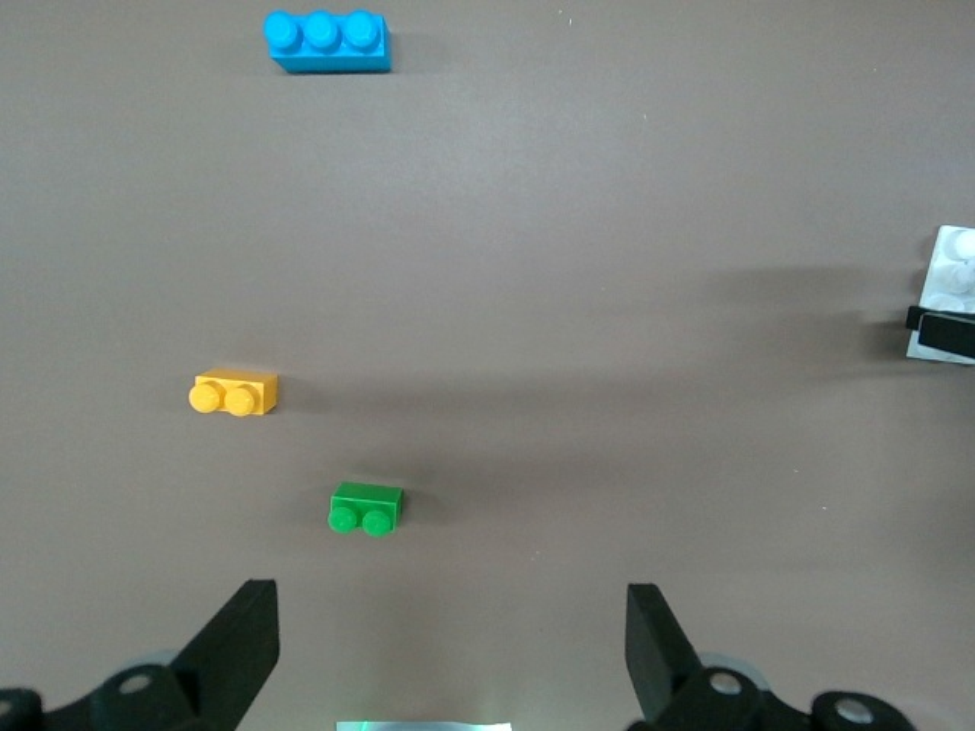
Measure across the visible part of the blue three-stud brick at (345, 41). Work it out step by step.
Real span ~ 9.5 cm
Opposite edges: (267, 41), (389, 41)
Span in the image = 389 - 267 = 122 px
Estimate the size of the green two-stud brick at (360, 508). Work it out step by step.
Real span ~ 6.4 cm
Opposite edges: (332, 505), (400, 514)
Span in the image = sqrt((400 - 332)**2 + (514 - 505)**2) = 69 px
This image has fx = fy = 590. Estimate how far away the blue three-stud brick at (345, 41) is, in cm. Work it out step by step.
Distance from the camera = focal length * real span / span in the image = 590 * 9.5 / 122 = 45.9 cm
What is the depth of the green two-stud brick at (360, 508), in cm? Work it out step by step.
Distance from the camera = focal length * real span / span in the image = 590 * 6.4 / 69 = 54.7 cm
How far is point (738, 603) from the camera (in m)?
0.627
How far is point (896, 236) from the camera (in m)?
0.550
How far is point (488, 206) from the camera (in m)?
0.541
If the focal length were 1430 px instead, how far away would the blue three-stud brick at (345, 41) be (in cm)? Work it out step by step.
Distance from the camera = focal length * real span / span in the image = 1430 * 9.5 / 122 = 111.4 cm
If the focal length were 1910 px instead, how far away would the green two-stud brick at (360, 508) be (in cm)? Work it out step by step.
Distance from the camera = focal length * real span / span in the image = 1910 * 6.4 / 69 = 177.2 cm
